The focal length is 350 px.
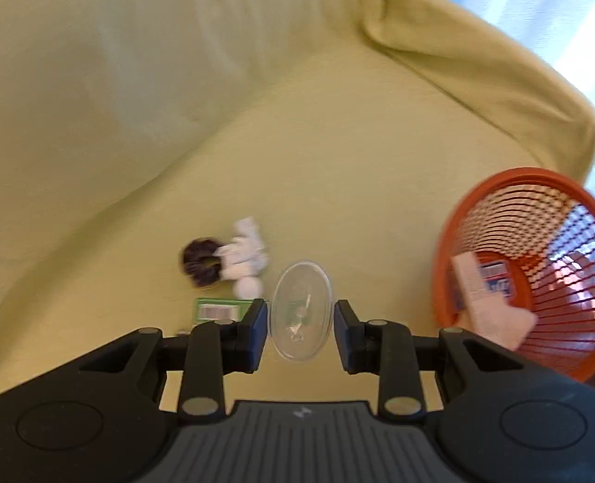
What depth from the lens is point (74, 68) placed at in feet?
0.743

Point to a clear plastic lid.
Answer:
[301, 310]

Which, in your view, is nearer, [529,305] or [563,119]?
[529,305]

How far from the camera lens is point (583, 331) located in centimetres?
28.1

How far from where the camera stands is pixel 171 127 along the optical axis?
0.401 m

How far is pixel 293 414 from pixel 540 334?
0.420 metres

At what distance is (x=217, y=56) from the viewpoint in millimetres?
387

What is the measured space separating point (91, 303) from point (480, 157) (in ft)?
2.077

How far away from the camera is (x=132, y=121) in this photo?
0.335 meters

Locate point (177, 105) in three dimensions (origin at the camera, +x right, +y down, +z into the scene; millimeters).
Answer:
(-147, -164, 384)

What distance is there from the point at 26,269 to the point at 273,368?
31.7cm

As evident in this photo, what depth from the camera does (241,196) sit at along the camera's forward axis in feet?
1.483

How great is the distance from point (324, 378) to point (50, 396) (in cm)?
34.7

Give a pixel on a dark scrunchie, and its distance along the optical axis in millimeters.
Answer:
(199,263), 376 millimeters

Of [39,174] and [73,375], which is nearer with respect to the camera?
[73,375]

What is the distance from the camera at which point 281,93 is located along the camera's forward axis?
1.757 feet

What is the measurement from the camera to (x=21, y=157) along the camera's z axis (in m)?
0.230

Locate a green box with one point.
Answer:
(217, 312)

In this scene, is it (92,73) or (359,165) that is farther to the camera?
(359,165)

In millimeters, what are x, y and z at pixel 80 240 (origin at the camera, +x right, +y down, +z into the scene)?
(-289, 2, 401)
